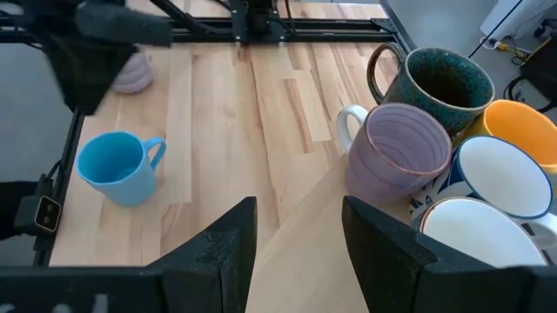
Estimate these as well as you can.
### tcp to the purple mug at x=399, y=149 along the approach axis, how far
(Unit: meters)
roughly 0.213 meters

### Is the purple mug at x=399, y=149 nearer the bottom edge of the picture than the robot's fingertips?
no

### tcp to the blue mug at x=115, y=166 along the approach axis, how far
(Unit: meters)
roughly 0.319 meters

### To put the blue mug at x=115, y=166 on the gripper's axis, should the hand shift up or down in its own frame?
down

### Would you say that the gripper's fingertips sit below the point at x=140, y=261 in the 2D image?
no

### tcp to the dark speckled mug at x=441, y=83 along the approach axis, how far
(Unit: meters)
roughly 0.269 meters

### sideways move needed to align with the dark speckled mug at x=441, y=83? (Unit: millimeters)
right: 198 millimeters

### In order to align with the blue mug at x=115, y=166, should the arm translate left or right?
left

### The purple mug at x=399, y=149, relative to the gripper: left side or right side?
right

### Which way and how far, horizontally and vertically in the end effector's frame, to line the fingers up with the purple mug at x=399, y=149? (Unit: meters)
right: 0.131 meters, then down: 0.049 meters

